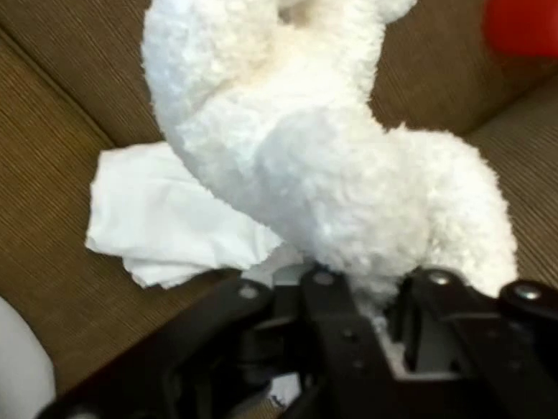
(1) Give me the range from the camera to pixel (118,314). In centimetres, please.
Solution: Depth: 55.8 centimetres.
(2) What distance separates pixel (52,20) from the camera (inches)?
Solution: Estimated at 17.1 inches.
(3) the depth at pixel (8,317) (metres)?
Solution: It's 0.518 metres away.
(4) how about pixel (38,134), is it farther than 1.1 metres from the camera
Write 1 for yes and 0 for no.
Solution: 0
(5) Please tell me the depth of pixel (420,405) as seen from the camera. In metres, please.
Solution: I'd estimate 0.090 metres.
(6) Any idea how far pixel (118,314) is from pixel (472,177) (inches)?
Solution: approx 18.9 inches
